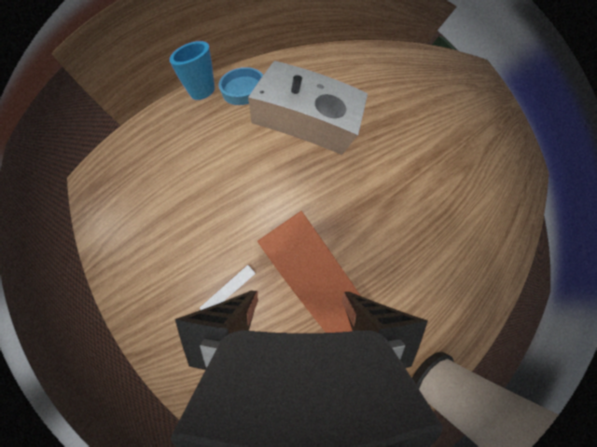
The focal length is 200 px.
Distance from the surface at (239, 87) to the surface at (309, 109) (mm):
125
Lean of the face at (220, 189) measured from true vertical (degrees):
90
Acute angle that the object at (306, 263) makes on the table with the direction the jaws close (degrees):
53
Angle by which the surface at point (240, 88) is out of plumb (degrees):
90
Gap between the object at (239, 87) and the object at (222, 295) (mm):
201
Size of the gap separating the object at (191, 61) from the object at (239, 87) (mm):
10
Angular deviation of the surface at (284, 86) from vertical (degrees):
90
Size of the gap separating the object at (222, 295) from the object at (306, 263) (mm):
23
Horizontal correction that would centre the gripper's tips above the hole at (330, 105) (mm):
186
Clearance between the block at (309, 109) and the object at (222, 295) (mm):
160
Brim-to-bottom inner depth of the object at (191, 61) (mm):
70
